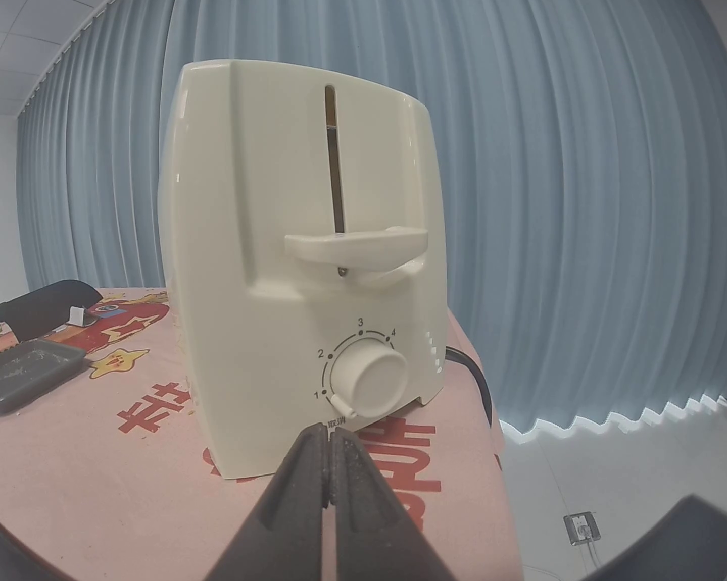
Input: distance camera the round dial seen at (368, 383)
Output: 9 cm
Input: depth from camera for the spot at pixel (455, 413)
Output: 13 cm
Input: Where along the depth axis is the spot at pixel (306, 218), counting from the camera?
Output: 9 cm
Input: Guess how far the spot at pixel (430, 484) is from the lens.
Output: 9 cm
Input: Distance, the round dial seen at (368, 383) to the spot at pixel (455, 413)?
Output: 7 cm
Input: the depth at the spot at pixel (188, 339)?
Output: 7 cm
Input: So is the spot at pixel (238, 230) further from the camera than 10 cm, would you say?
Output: No
